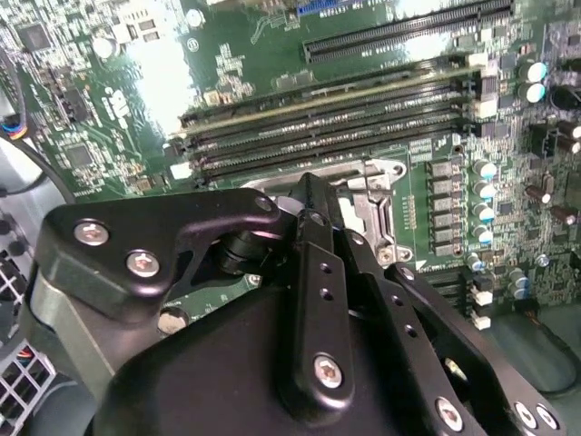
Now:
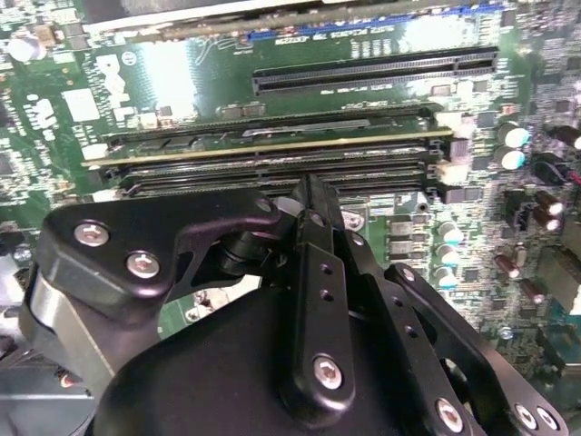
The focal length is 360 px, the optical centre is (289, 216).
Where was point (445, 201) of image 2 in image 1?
[479, 136]
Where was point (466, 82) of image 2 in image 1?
[487, 29]
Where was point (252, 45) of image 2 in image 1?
[300, 21]
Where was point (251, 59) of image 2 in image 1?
[299, 33]
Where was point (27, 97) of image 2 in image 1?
[105, 90]
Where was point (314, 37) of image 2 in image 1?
[353, 7]
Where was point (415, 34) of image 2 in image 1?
out of view
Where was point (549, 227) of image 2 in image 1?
[574, 150]
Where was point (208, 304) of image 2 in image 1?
hidden
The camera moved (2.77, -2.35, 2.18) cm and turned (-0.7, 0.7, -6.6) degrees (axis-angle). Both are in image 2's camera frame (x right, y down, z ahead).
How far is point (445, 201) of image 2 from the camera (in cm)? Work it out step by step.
In image 1: (479, 136)
Lens distortion: small
Without the rotation = (479, 136) rotated by (0.7, -0.7, 6.6) degrees = (482, 154)
Parallax in y = 154 - 201 = -47 px
Pixels from centre = 154 - 216 = -62 px
Depth = (focal length * move down - pixels from centre * move ahead) / parallax = (360 * (-2.35) - (-62) * 2.18) / (-47) = (-846 - (-135.16)) / (-47) = -710.84 / (-47) = 15.1 cm
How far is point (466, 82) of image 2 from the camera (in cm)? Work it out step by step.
In image 1: (487, 29)
Lens distortion: small
Without the rotation = (487, 29) rotated by (0.7, -0.7, 6.6) degrees = (503, 49)
Parallax in x = 503 - 466 = 37 px
Pixels from centre = 503 - 289 = 214 px
Depth = (focal length * move right - pixels from centre * move ahead) / parallax = (360 * 2.77 - 214 * 2.18) / 37 = (997.2 - 466.52) / 37 = 530.68 / 37 = 14.3 cm
